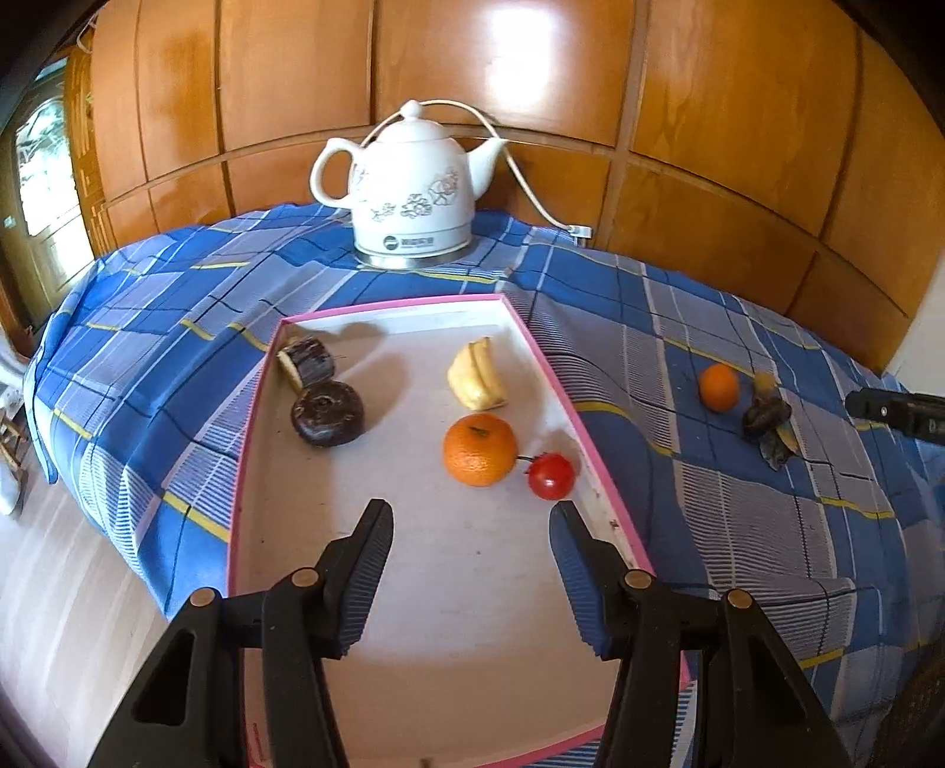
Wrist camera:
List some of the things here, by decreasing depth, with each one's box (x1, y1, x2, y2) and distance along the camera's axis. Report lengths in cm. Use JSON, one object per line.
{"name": "white electric kettle", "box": [310, 100, 507, 269], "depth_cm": 32.6}
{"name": "orange fruit", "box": [699, 363, 739, 413], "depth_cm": 25.2}
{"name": "peeled banana piece", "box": [447, 337, 507, 411], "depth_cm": 22.7}
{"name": "dark brown banana peel", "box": [742, 374, 799, 471], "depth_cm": 22.6}
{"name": "dark purple eggplant piece", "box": [277, 335, 335, 392], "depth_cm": 22.3}
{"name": "dark purple eggplant piece", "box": [291, 380, 365, 447], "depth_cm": 20.3}
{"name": "red cherry tomato", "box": [527, 453, 576, 501], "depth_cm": 18.4}
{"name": "orange fruit", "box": [443, 412, 518, 487], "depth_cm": 17.7}
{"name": "white tray", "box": [229, 295, 652, 768], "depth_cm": 13.9}

